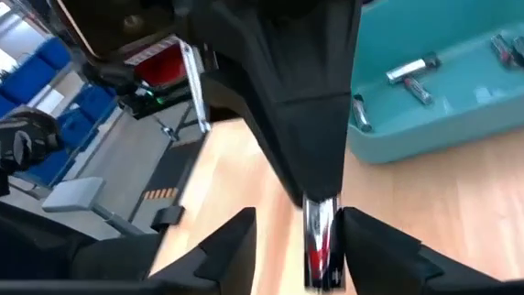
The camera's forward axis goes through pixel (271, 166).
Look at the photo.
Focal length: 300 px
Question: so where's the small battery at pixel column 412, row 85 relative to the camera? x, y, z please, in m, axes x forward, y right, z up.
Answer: (0.300, 0.142, 0.083)

